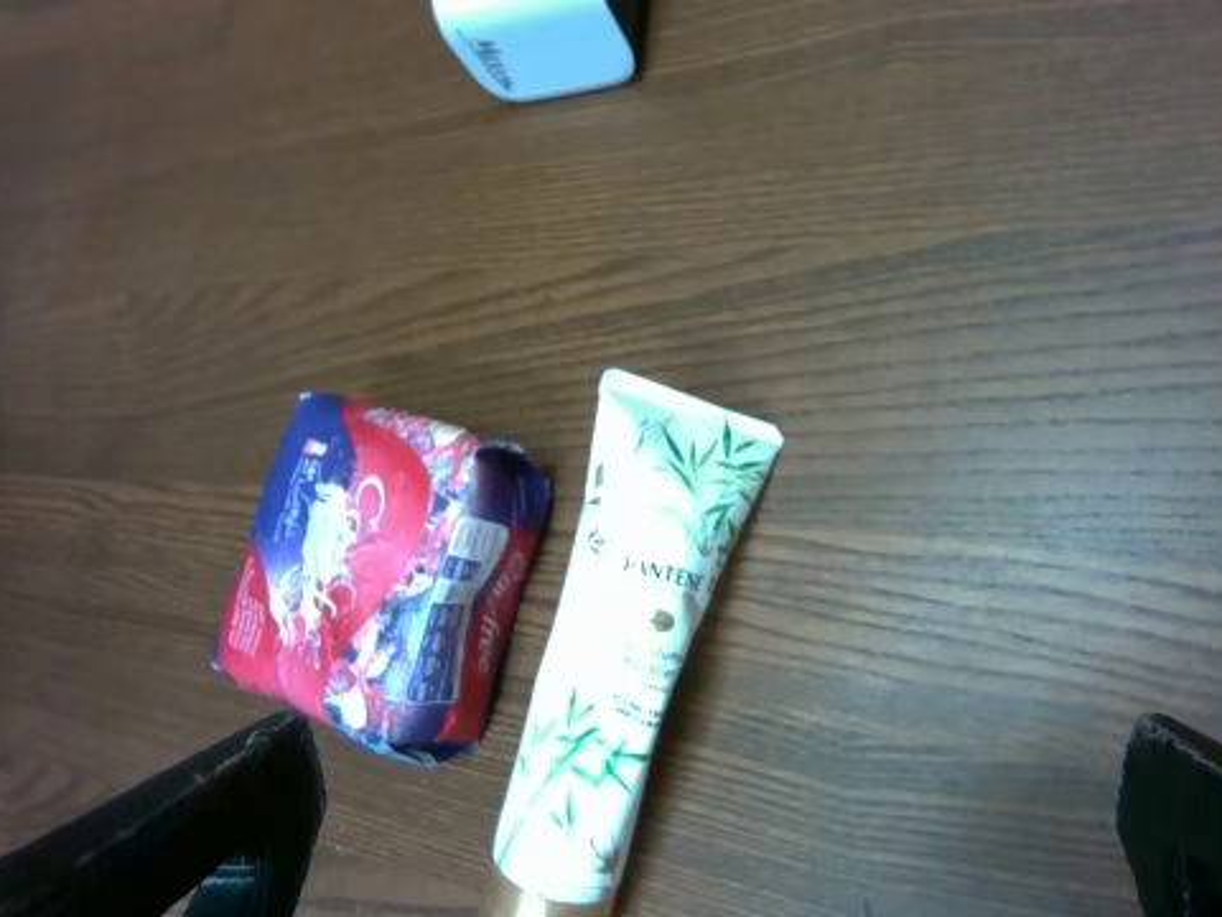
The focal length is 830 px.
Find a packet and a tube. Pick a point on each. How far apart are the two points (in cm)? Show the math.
Packet: pixel (403, 505), depth ≈ 32.6 cm
Tube: pixel (681, 459), depth ≈ 30.4 cm
Difference in the image plane ≈ 11.2 cm
Depth difference = 32.6 - 30.4 = 2.2 cm
Straight-line distance = √(difference in the image plane² + depth difference²) = √(11.2² + 2.2²) = 11.4 cm
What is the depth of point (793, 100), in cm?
36.9
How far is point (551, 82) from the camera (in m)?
0.412
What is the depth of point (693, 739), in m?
0.323
